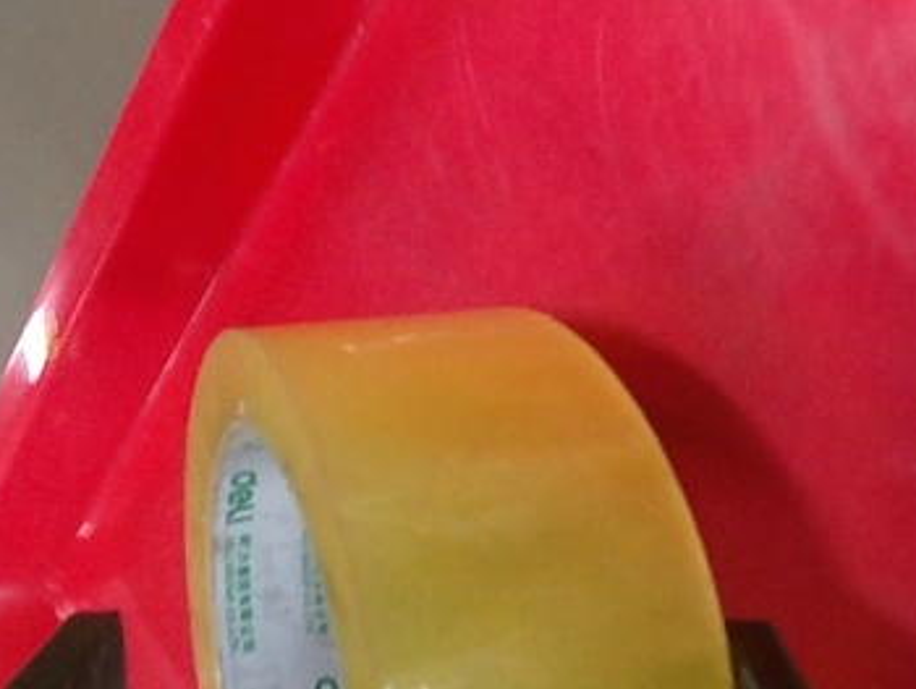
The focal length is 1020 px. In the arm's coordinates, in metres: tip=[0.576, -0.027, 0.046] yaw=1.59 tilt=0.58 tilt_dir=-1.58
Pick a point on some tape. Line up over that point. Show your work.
Tape: pixel (469, 682)
Spot straight below the gripper: (575, 550)
Gap right in the picture ~ 0.029 m, ignoring height (the point only appears left of the landing spot because of the viewpoint)
Gap up in the picture ~ 0.015 m, ignoring height (the point only appears below the landing spot because of the viewpoint)
Picture right, in the arm's axes = (cos(yaw), sin(yaw)) = (cos(1.59), sin(1.59)) = (-0.019, 1.000)
Picture up, in the arm's axes = (-sin(yaw), cos(yaw)) = (-1.000, -0.019)
Move = gap right * picture right + gap up * picture up = 0.029 * (-0.019, 1.000) + 0.015 * (-1.000, -0.019) = (-0.016, 0.029) m
Goal = tip + move = (0.576, -0.027) + (-0.016, 0.029) = (0.560, 0.002) m
Length of the move = sqrt((-0.016)**2 + 0.029**2) = 0.033 m
Lined up before moving (within 0.02 m)? 0.033 >= 0.02, so no
